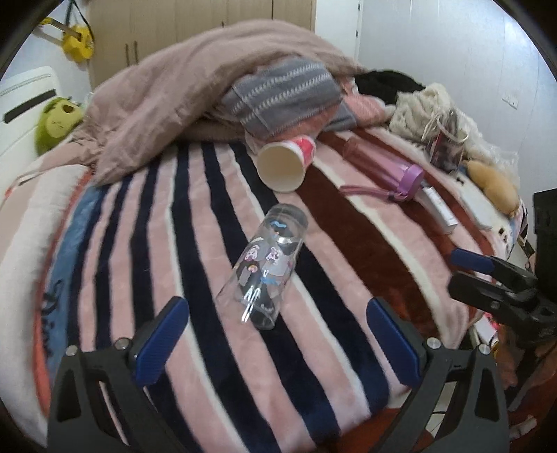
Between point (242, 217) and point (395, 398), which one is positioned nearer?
point (395, 398)

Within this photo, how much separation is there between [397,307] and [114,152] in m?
0.62

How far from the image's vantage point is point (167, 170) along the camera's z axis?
42.0 centimetres

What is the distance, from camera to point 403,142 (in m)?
0.56

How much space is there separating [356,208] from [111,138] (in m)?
0.59

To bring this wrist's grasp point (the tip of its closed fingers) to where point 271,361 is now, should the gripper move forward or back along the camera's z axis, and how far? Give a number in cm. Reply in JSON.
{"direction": "forward", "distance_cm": 5.8}

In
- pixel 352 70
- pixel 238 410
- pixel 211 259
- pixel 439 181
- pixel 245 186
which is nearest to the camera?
pixel 238 410

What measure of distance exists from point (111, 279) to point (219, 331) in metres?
0.17

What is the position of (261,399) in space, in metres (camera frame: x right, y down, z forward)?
(-0.015, 0.157, 0.162)

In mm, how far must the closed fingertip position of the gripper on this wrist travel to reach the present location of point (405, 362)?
86

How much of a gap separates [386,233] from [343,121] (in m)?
0.42

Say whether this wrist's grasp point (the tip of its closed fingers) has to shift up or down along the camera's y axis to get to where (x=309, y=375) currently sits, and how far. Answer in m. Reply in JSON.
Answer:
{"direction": "down", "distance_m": 0.103}

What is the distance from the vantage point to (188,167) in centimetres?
42.5

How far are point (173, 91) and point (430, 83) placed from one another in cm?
251.5

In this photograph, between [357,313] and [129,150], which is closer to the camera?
[357,313]

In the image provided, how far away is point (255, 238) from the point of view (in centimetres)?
23.7

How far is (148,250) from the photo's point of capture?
0.859ft

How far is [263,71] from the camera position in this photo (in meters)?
0.38

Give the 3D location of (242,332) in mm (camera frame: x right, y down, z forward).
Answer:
(-37, 101, 208)

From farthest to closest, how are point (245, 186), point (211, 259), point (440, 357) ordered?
point (245, 186) → point (211, 259) → point (440, 357)

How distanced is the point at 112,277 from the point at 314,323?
0.888ft

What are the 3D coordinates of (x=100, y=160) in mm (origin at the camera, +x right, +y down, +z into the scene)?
(-429, -183, 361)

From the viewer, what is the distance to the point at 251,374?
0.585 feet

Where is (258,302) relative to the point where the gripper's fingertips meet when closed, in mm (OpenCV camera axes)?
(-18, 27, 62)

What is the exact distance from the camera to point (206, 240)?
0.920 feet

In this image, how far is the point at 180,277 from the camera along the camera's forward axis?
9.45 inches

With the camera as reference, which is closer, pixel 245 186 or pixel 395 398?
pixel 395 398
